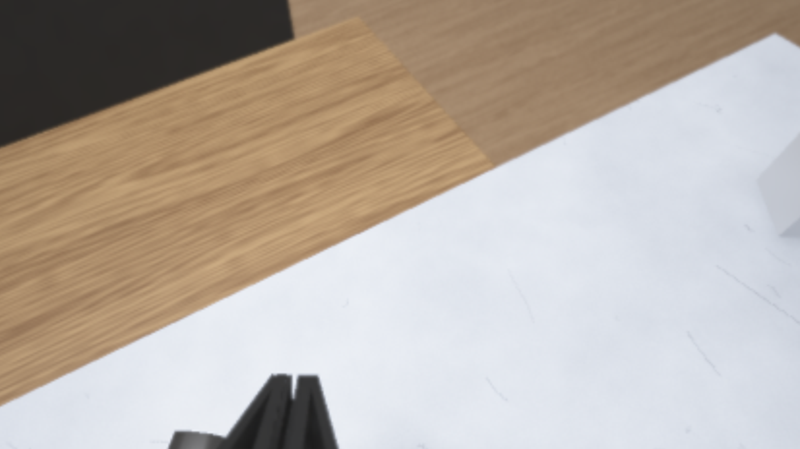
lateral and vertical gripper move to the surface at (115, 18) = 175 millimetres to the left, then 142 millimetres up
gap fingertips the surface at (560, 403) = 118 millimetres
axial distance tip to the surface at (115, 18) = 352 millimetres
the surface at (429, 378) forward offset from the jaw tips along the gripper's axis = 78 millimetres
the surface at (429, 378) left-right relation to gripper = right
